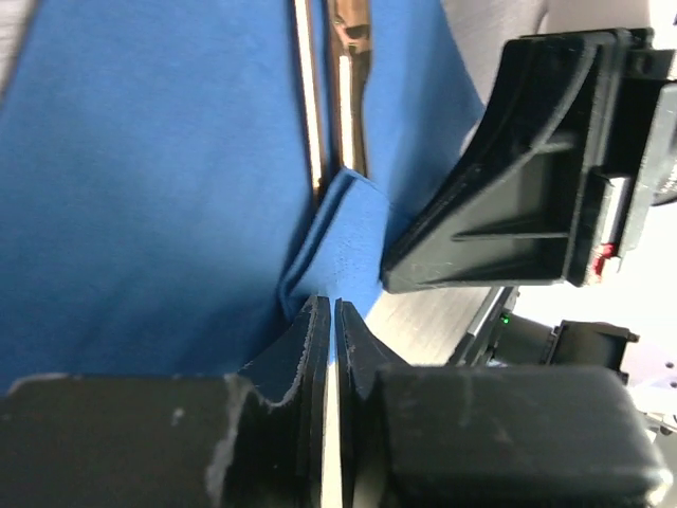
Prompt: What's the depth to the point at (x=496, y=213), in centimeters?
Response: 18.4

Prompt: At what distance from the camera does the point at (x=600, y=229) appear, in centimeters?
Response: 16.9

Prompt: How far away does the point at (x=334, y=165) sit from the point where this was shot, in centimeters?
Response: 14.1

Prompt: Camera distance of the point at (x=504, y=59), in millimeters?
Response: 184

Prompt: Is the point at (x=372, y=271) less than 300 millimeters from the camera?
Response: yes

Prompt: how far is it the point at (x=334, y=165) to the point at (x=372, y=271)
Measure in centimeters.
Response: 5.7

